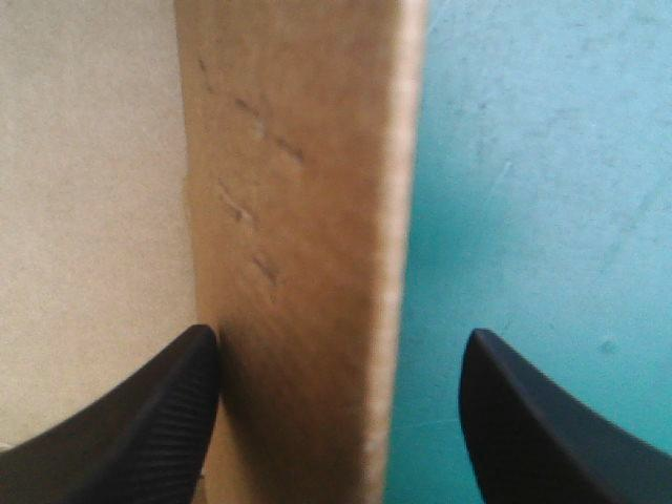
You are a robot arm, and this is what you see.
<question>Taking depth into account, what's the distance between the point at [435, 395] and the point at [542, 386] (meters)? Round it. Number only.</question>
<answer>0.09</answer>
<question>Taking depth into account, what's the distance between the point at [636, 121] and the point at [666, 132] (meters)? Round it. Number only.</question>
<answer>0.01</answer>
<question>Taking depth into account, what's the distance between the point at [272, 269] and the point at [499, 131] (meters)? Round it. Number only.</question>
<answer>0.09</answer>
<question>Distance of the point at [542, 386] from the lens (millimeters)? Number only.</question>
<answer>93</answer>
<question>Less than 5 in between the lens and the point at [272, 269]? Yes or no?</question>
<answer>Yes</answer>
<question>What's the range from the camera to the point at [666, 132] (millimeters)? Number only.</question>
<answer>149</answer>
